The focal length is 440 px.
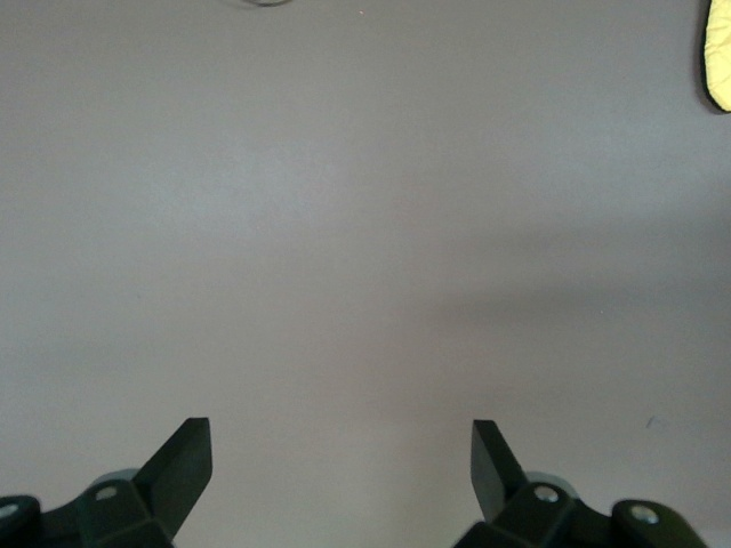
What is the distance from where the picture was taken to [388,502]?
66.4cm

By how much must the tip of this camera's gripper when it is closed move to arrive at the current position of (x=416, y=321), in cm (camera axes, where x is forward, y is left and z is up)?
(45.2, -7.6, 0.3)

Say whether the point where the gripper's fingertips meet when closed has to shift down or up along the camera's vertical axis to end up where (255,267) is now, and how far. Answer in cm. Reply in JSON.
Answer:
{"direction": "up", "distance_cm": 7.8}

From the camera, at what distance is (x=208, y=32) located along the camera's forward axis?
0.570m

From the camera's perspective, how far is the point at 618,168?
0.572m

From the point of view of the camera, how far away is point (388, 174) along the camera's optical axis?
0.587 m

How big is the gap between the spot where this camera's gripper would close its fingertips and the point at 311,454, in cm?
53.7

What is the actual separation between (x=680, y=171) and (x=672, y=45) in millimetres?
156

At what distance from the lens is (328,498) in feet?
2.189

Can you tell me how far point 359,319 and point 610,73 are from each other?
0.454 metres

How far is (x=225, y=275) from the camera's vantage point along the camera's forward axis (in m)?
0.619

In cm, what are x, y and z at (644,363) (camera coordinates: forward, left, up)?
(61.2, -38.4, -11.8)

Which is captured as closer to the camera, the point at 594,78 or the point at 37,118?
the point at 594,78

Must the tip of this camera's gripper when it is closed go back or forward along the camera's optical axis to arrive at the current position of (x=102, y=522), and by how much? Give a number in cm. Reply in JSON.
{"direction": "back", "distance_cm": 7.0}

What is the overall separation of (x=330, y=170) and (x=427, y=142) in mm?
133

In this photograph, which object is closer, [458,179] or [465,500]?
[458,179]

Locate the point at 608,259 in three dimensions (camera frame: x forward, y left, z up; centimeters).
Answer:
(59.1, -32.1, 2.6)

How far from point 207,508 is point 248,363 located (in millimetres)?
249

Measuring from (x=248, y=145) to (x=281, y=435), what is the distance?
0.417 m

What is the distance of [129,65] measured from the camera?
0.580 meters

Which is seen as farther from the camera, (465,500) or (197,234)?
(465,500)

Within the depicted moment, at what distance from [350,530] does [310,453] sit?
13.9 cm

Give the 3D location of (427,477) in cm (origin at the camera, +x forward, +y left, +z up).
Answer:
(65.4, -8.7, -29.5)

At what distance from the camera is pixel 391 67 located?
1.857 ft

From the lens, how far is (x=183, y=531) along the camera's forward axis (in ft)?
2.261
